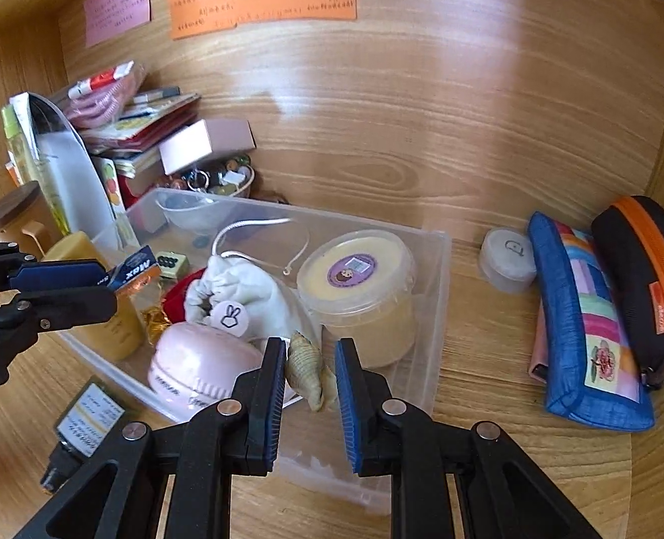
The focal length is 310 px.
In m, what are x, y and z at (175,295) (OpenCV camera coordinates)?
(-0.122, 0.020, 0.220)

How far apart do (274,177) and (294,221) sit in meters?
0.146

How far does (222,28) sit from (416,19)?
18.7 cm

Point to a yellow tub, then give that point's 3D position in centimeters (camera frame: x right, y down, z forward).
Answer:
(357, 291), at (1.3, 1.1, 16.0)

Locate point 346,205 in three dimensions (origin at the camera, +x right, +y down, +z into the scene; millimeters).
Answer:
(16, -69, 329)

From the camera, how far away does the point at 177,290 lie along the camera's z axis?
0.759 feet

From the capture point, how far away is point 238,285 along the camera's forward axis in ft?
0.612

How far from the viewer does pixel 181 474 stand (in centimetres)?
5.0

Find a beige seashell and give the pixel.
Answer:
[307, 368]

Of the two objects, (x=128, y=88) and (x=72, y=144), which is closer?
(x=72, y=144)

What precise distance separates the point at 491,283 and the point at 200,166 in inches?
12.04

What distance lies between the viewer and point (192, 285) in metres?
0.200

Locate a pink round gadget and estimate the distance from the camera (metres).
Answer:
(202, 366), 0.123 metres

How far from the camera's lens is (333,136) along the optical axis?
285 mm

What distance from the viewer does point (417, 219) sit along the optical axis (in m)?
0.314

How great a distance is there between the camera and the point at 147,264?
0.137m

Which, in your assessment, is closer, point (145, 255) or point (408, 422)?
point (408, 422)

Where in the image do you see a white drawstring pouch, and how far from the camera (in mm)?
(252, 291), 185 mm

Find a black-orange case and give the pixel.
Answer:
[648,281]

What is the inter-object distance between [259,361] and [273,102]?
254mm

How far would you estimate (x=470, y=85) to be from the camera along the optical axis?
0.212 meters

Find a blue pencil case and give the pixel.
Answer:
[583,321]

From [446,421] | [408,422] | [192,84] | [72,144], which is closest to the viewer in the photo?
[408,422]
